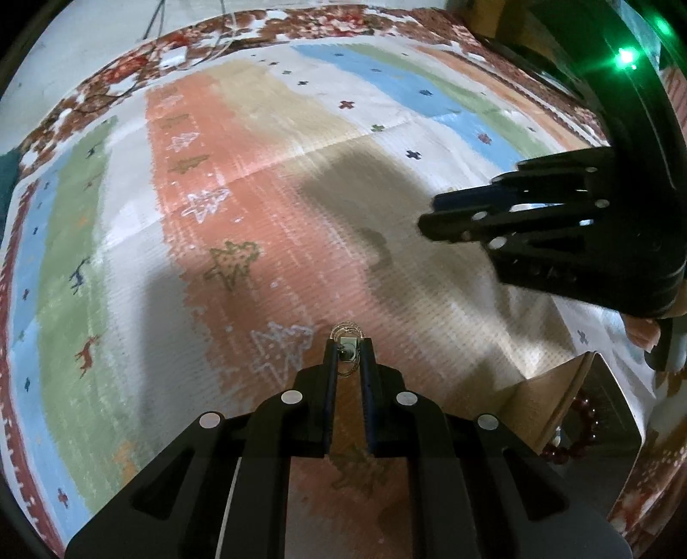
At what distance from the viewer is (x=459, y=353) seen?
154 millimetres

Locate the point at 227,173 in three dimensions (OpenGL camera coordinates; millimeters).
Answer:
(-108, 99, -204)

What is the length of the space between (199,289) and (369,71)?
0.437m

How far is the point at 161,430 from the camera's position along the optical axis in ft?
0.362

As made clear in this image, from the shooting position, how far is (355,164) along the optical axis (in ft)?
0.728

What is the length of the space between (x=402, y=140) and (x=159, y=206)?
9.68 inches

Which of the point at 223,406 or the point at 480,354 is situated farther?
the point at 480,354

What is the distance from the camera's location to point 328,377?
9.3 centimetres

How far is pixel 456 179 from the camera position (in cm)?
22.7

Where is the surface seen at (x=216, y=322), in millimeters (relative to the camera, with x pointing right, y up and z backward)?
(-81, -23, -147)

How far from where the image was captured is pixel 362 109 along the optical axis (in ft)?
0.891

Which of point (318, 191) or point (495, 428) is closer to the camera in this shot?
point (495, 428)

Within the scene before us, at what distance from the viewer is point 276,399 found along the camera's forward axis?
7.7 cm

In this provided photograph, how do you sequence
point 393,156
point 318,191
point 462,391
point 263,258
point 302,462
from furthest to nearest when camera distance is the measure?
1. point 393,156
2. point 318,191
3. point 263,258
4. point 462,391
5. point 302,462

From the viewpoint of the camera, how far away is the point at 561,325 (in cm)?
16.1

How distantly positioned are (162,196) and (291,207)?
0.423 ft

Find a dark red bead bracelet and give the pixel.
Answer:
(579, 425)

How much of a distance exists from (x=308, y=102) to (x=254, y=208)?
0.192 m

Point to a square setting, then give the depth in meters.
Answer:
(347,344), 0.122 meters
